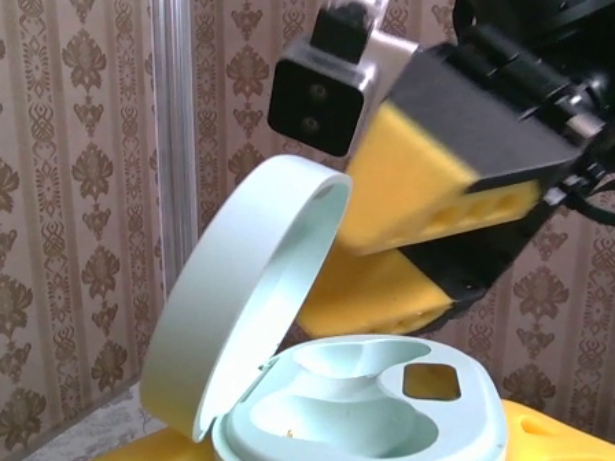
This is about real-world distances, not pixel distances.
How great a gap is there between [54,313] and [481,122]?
0.648m

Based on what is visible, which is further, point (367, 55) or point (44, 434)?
point (44, 434)

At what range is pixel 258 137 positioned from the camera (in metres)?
0.782

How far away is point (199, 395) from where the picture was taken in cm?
7.1

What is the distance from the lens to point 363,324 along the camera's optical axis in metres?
0.187

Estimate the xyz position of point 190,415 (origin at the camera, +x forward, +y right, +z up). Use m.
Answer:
(0.073, -0.016, -0.025)

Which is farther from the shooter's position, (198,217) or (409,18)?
(198,217)

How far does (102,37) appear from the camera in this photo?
27.42 inches

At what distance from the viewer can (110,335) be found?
0.765m

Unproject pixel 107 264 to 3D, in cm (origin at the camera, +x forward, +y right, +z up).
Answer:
(74.6, -26.9, -4.6)

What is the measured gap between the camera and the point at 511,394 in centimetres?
70.4

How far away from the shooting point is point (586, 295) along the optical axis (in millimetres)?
640

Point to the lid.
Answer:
[243, 301]

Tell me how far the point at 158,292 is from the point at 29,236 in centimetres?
25.3

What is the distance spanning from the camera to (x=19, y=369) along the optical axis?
635mm

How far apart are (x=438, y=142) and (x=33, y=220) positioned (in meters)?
0.605

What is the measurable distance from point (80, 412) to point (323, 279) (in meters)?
0.648

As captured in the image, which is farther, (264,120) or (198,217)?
(198,217)

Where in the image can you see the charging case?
[360, 460]
